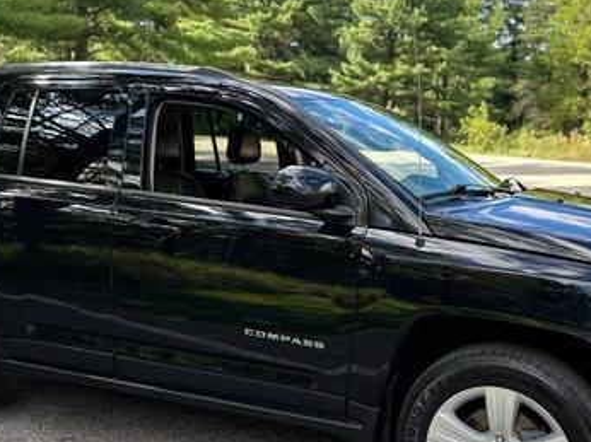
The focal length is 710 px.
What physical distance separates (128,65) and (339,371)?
1.84 meters

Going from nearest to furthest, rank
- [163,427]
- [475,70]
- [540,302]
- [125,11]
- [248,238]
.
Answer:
[540,302], [248,238], [163,427], [125,11], [475,70]

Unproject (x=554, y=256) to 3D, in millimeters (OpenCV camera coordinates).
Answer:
(943, 130, 2559)

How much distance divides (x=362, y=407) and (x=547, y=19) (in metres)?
51.4

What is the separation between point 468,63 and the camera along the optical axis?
44065 millimetres

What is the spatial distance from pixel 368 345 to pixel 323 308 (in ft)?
0.76

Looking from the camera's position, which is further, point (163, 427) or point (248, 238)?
point (163, 427)

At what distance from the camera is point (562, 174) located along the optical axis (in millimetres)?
20595

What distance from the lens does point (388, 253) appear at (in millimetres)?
2764

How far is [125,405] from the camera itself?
405 centimetres

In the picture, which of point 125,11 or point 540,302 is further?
point 125,11

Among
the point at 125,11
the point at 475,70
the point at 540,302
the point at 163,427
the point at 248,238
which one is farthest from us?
the point at 475,70

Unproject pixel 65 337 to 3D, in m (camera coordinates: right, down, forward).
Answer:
(-1.09, 0.55, 3.48)

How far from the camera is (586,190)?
1558 centimetres

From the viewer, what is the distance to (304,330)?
2928mm

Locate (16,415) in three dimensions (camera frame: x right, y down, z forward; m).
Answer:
(-1.48, 1.04, 3.90)

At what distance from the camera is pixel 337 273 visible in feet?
9.33

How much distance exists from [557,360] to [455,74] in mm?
42572

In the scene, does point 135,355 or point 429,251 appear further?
point 135,355

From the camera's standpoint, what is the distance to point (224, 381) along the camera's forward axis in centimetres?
314

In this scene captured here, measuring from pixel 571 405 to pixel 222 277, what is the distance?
57.8 inches

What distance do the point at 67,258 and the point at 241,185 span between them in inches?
34.8

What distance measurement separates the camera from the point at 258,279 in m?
3.00
